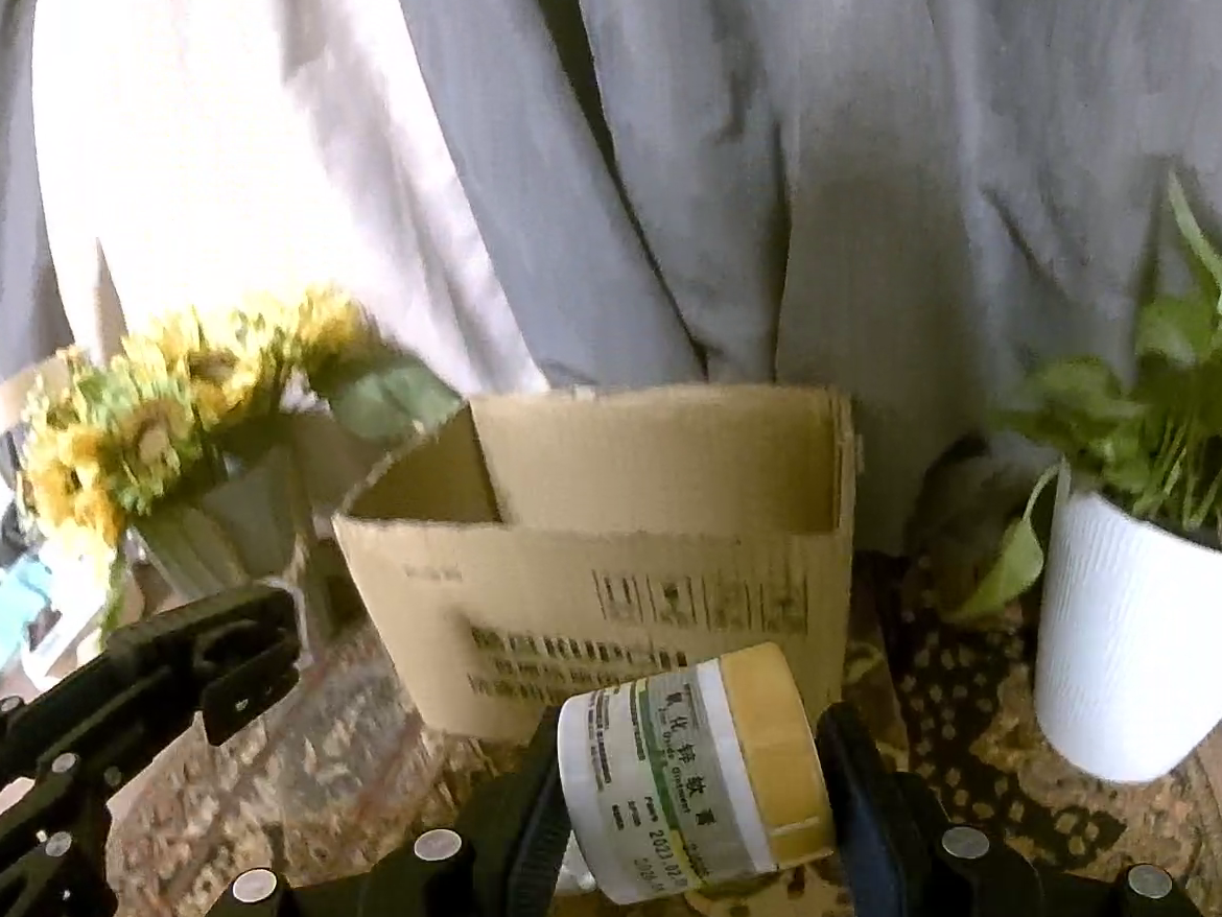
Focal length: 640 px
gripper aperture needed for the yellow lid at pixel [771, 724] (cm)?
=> About 1.1 cm.
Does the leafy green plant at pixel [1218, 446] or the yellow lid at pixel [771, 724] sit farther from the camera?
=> The leafy green plant is further.
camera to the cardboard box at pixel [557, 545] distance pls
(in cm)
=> The camera is 23.5 cm from the cardboard box at pixel [557, 545].
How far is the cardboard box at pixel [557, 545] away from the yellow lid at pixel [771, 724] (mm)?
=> I get 157 mm.
